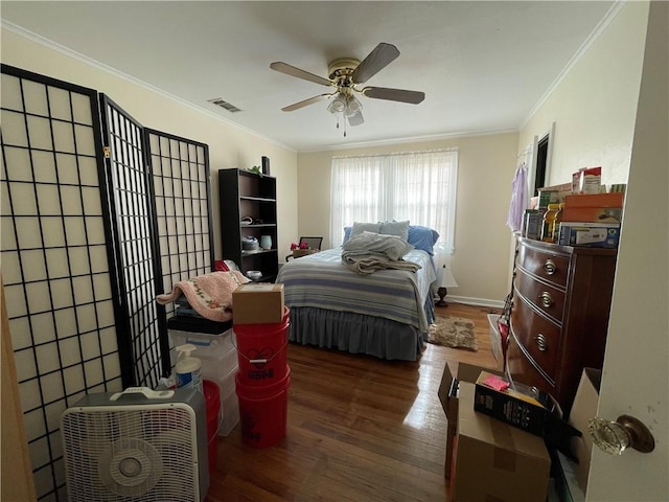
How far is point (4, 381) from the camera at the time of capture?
0.67m

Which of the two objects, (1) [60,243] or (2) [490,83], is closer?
(1) [60,243]

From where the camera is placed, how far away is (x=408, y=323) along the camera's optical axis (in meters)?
2.22

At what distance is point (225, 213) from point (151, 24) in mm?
1826

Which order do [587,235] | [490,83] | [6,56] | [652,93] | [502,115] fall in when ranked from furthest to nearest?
[502,115], [490,83], [6,56], [587,235], [652,93]

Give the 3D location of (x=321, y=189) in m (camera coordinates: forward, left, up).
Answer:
(4.67, 0.23, 1.06)

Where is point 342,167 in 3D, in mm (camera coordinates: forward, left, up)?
(4438, -129, 1371)

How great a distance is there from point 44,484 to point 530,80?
12.8 ft

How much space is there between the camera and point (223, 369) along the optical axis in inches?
61.9

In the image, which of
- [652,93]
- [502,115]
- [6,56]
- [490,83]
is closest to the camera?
[652,93]

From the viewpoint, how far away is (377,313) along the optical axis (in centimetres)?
232

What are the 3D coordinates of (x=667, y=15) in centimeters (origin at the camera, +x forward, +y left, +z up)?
(42, -51, 36)

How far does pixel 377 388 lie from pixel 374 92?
2.19m

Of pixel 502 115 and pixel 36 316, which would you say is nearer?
pixel 36 316

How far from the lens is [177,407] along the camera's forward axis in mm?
1044

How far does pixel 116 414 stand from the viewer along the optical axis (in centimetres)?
103

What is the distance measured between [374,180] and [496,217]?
180 centimetres

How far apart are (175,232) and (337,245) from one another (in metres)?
2.77

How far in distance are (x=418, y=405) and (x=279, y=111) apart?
3062 mm

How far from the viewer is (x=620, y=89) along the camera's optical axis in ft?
4.53

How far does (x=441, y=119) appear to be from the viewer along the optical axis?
10.5ft

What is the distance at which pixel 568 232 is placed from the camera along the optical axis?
42.9 inches

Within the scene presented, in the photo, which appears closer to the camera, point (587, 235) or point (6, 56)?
point (587, 235)
